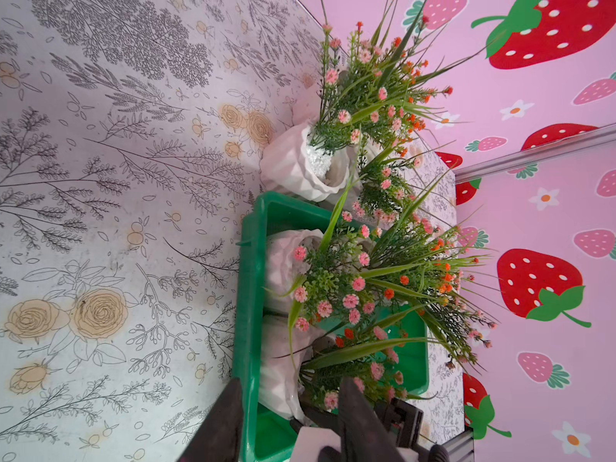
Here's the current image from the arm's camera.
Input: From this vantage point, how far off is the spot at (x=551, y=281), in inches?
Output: 27.1 inches
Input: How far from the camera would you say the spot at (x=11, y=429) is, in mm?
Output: 165 millimeters
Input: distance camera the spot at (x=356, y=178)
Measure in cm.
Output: 34.4 centimeters
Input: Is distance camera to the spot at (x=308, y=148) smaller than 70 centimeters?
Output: yep
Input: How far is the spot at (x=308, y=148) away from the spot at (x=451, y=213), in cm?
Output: 61.6 centimeters
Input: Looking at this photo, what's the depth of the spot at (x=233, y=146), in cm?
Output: 31.3 centimeters
